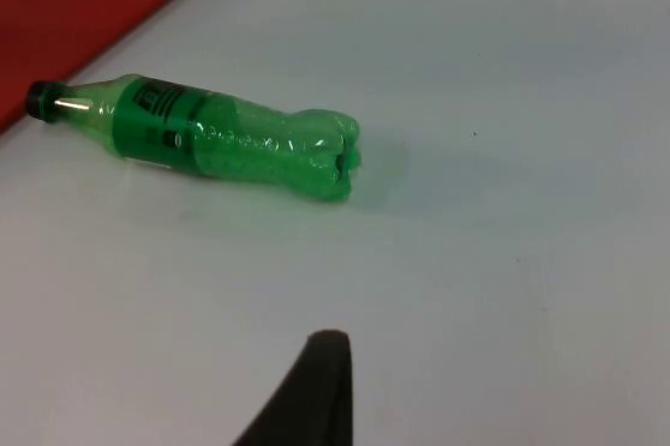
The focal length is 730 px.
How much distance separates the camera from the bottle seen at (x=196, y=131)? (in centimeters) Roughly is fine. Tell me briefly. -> Seen from the camera, the bottle seen at (x=196, y=131) lies at a depth of 47 centimeters.
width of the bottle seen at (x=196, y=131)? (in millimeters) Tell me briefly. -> Side to side, the width of the bottle seen at (x=196, y=131) is about 54 millimeters.
